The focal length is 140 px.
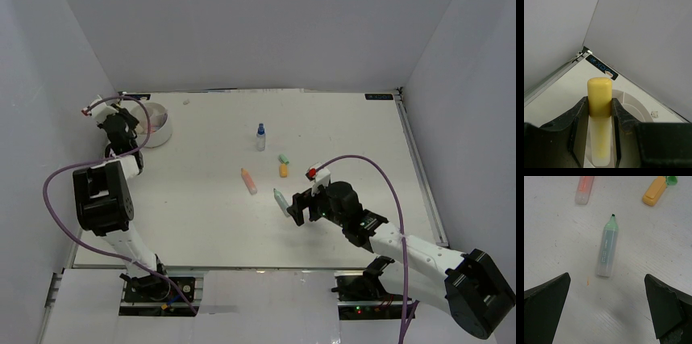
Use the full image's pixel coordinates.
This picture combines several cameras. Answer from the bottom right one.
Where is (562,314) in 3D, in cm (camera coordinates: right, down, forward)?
(-7.3, 8.8, 22.2)

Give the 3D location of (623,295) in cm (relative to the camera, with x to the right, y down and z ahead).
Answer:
(2.5, 5.5, 20.9)

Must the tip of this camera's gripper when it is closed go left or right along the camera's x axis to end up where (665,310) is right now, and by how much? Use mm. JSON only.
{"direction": "right", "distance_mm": 41}

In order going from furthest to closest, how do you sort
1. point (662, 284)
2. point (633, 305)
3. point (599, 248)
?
1. point (599, 248)
2. point (633, 305)
3. point (662, 284)

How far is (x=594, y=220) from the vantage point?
9.46 inches

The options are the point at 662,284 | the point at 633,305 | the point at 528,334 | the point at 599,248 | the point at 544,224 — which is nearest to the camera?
the point at 528,334

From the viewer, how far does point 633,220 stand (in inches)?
8.95

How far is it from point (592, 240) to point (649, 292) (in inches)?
5.41

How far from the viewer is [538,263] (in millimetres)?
247

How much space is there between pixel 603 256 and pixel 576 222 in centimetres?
8.6

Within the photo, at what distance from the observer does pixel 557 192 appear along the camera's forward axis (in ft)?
0.872

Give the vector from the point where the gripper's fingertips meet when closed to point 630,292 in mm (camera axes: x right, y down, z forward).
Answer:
(36, 31, 58)

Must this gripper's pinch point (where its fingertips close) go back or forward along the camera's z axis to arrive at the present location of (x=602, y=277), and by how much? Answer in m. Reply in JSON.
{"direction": "forward", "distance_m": 0.071}

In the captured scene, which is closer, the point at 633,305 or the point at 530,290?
the point at 530,290

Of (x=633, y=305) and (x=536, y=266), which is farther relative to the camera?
(x=536, y=266)

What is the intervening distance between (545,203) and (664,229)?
0.730 feet

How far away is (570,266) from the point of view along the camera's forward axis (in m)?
0.234

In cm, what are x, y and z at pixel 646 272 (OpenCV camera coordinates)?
(5.9, 2.0, 20.8)

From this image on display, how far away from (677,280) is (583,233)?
0.170 m

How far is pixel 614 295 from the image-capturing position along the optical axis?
21.2 cm

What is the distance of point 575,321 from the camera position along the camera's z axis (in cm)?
21.6

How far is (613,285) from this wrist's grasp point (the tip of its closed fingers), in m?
0.069

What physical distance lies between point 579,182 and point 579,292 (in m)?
0.194

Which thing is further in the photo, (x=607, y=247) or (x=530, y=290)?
(x=607, y=247)

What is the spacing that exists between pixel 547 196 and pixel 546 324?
0.249m

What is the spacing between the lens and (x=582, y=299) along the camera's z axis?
220 millimetres

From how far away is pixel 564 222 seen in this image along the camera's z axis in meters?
0.251
